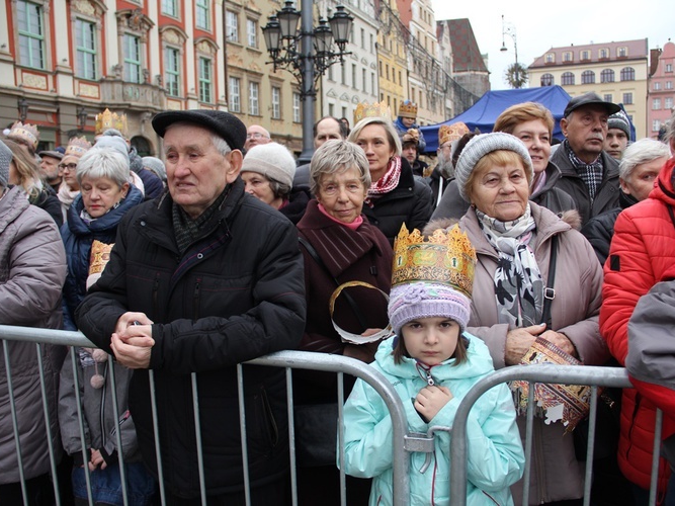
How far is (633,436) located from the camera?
2.00m

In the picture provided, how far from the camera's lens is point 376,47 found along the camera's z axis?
48528 millimetres

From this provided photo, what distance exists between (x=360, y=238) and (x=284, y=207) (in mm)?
823

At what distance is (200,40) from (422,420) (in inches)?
1116

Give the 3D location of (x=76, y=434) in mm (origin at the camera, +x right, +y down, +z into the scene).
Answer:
(-1227, 854, 2656)

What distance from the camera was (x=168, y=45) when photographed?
2520 centimetres

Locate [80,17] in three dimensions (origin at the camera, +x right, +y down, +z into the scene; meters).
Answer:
(-9.63, -8.82, 21.16)

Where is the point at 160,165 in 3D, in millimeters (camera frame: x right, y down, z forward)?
(-1893, -937, 6021)

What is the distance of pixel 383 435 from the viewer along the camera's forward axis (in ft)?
6.28

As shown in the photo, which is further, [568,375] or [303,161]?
[303,161]

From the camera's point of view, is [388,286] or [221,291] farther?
[388,286]

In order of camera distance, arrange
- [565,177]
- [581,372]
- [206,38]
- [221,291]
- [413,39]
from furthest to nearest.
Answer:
[413,39]
[206,38]
[565,177]
[221,291]
[581,372]

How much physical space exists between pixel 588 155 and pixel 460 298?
2193 mm

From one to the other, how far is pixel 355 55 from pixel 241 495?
4540 centimetres

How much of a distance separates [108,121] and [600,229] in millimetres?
6100

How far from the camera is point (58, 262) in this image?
276cm

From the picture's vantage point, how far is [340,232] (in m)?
2.63

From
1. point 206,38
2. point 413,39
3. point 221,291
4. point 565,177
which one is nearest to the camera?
point 221,291

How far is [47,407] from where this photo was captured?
2.51 m

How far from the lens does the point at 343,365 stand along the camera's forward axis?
1.93m

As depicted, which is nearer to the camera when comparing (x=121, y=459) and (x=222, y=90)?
(x=121, y=459)

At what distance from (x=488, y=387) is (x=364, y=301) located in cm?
86

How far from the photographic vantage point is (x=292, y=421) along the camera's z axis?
6.97 ft
